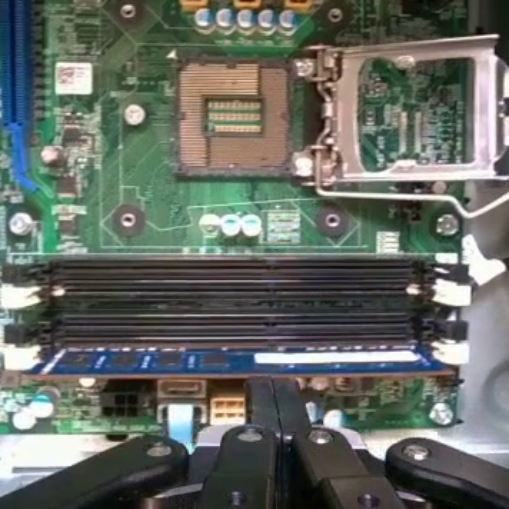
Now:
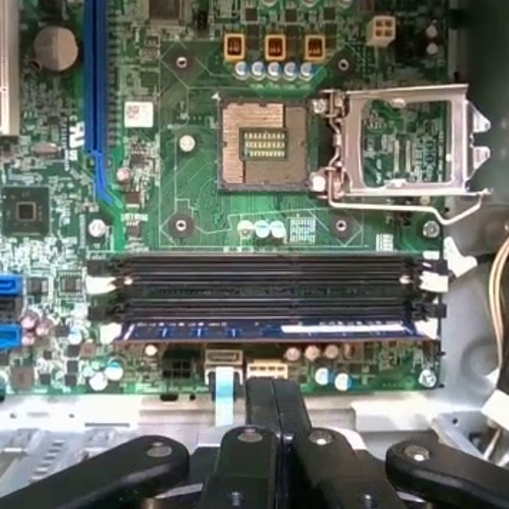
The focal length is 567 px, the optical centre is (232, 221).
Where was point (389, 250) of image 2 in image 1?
[393, 252]
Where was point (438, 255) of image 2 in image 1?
[455, 258]
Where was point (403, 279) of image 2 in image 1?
[411, 289]
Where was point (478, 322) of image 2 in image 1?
[504, 342]
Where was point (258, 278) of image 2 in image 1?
[225, 287]
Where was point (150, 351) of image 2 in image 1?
[87, 382]
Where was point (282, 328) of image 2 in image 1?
[255, 356]
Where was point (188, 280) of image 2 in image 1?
[135, 291]
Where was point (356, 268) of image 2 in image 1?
[351, 274]
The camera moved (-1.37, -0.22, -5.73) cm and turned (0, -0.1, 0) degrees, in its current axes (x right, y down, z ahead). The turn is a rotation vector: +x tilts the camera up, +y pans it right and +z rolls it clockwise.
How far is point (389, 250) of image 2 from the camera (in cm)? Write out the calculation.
Match in image 1: (393, 252)
Lens distortion: small
With the camera's turn undone = (393, 252) rotated by (0, 0.1, 0) degrees = (394, 252)
Disparity in x = 394 - 389 = 5 px, too small to triangulate
Depth ≈ 26.6 cm
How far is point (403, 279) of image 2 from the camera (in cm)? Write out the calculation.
Match in image 1: (411, 289)
Lens distortion: small
With the camera's turn undone = (411, 289) rotated by (0, 0.1, 0) degrees = (412, 289)
Disparity in y = 289 - 279 = 10 px
Pixels from centre = 289 - 221 = 68 px
Depth = (focal length * move down - pixels from centre * move ahead) / disparity = (567 * (-0.22) - 68 * (-5.73)) / 10 = (-124.74 - (-389.64)) / 10 = 264.9 / 10 = 26.5 cm
